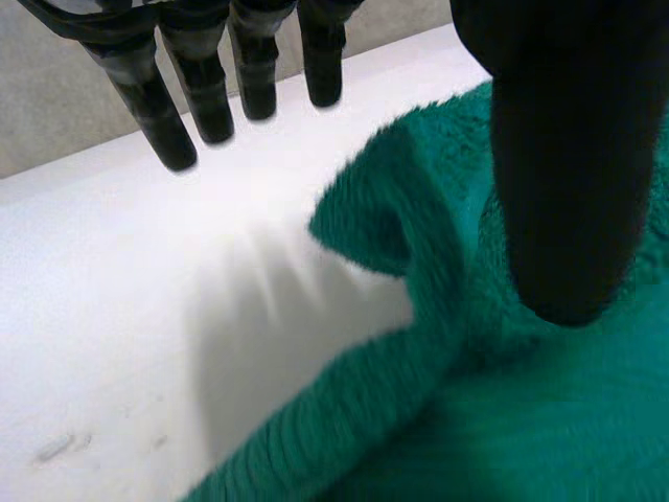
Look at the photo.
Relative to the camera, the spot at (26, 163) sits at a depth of 0.618 m.
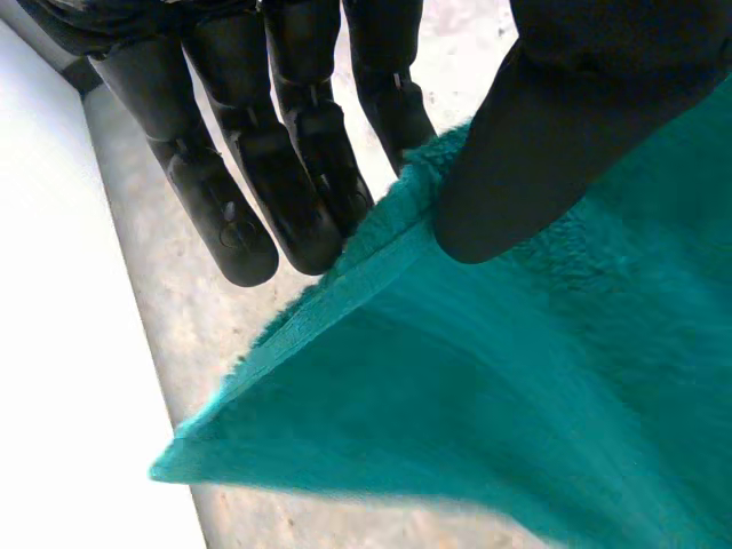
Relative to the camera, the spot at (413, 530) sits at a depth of 0.507 m.
